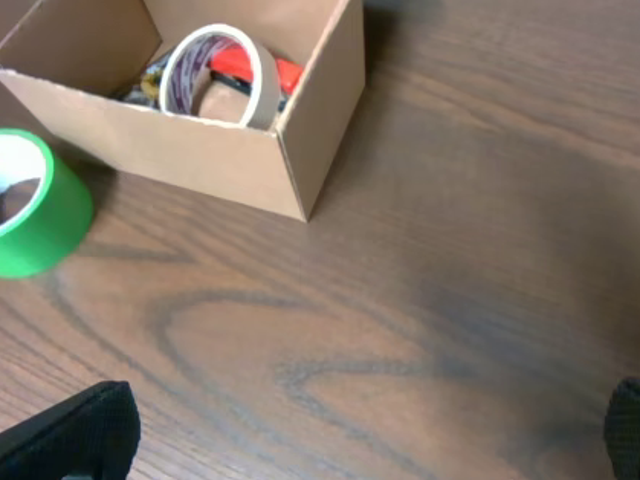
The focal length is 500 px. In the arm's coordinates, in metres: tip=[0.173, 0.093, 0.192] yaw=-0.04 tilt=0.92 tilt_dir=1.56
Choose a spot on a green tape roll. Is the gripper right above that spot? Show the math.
Green tape roll: pixel (3, 156)
Spot straight below the gripper: (383, 473)
Gap right in the image: about -0.264 m
Gap up in the image: about 0.197 m
Image right, in the arm's axes = (cos(yaw), sin(yaw)) = (cos(-0.04), sin(-0.04)) = (0.999, -0.040)
Image up, in the arm's axes = (-sin(yaw), cos(yaw)) = (0.040, 0.999)
Move = gap right * image right + gap up * image up = -0.264 * (0.999, -0.040) + 0.197 * (0.040, 0.999) = (-0.256, 0.207) m
New position = tip + move = (0.173, 0.093) + (-0.256, 0.207) = (-0.083, 0.300) m
Distance to move = sqrt((-0.256)^2 + 0.207^2) = 0.329 m
Lined up (within 0.02 m)? 0.329 >= 0.02, so no
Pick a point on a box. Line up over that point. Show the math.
Box: pixel (119, 9)
Spot straight below the gripper: (383, 473)
Gap right in the image: about -0.192 m
Gap up in the image: about 0.306 m
Image right, in the arm's axes = (cos(yaw), sin(yaw)) = (cos(-0.04), sin(-0.04)) = (0.999, -0.040)
Image up, in the arm's axes = (-sin(yaw), cos(yaw)) = (0.040, 0.999)
Move = gap right * image right + gap up * image up = -0.192 * (0.999, -0.040) + 0.306 * (0.040, 0.999) = (-0.180, 0.313) m
New position = tip + move = (0.173, 0.093) + (-0.180, 0.313) = (-0.007, 0.406) m
Distance to move = sqrt((-0.180)^2 + 0.313^2) = 0.361 m
Lined up before the move (within 0.02 m)? 0.361 >= 0.02, so no
